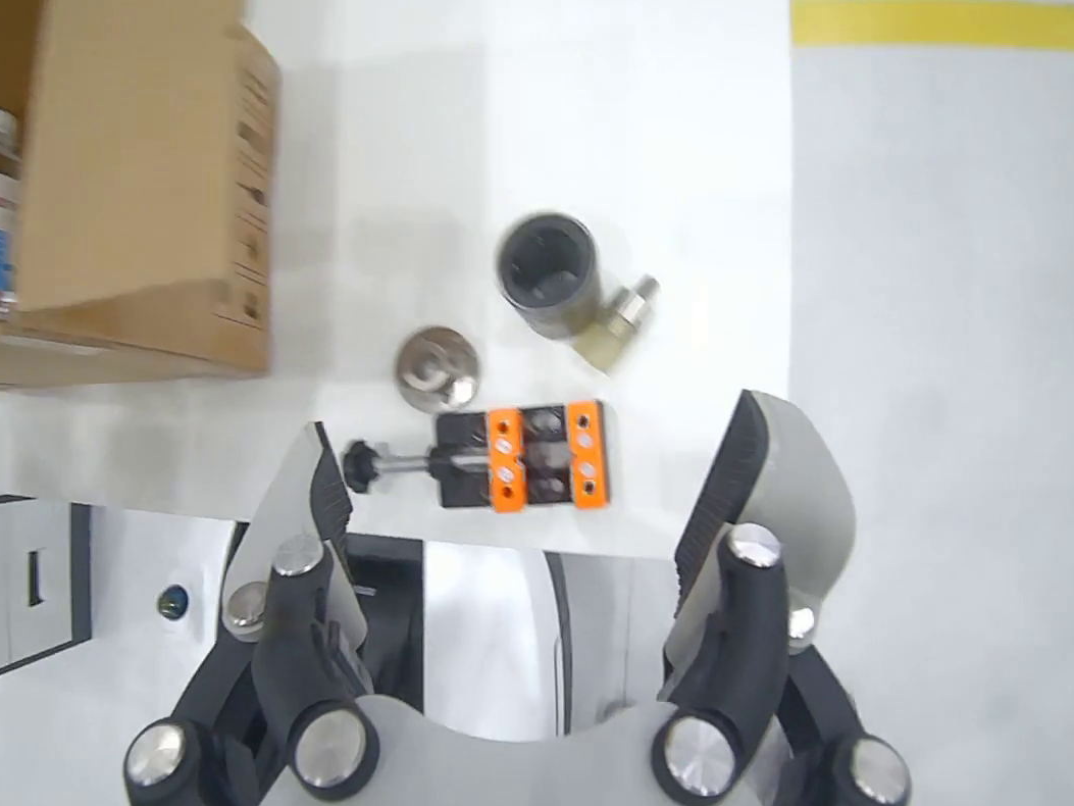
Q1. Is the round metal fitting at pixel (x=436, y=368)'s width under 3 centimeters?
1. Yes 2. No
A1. 2

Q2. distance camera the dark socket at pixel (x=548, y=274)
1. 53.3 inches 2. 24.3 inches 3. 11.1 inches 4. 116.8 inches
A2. 3

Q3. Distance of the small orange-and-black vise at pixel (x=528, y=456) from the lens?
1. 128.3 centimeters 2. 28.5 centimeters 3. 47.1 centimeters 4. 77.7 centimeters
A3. 2

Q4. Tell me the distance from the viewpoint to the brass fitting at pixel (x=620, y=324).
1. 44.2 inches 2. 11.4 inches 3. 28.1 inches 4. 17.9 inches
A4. 2

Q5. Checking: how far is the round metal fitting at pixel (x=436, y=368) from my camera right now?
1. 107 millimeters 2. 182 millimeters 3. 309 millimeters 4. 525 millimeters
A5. 3

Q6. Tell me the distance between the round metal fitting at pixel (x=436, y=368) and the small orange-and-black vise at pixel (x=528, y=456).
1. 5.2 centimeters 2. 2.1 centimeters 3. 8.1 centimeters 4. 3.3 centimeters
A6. 3

